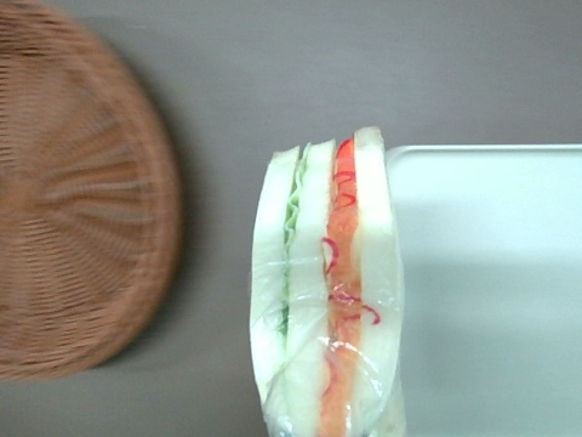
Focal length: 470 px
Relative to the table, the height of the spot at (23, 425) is 0.0 cm.
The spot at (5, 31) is 2.9 cm above the table.
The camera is 38.0 cm above the table.
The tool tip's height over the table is 23.3 cm.
